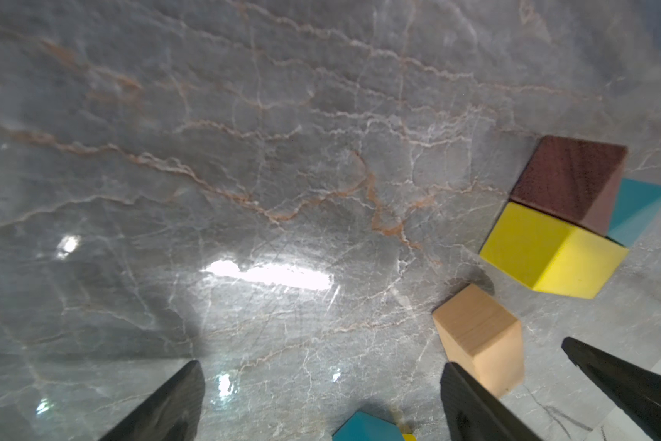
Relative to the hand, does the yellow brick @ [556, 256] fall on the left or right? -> right
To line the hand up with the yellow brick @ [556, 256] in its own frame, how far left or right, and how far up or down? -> right 97 millimeters, up 31 millimeters
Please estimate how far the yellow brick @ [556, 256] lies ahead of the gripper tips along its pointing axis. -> 28 millimeters
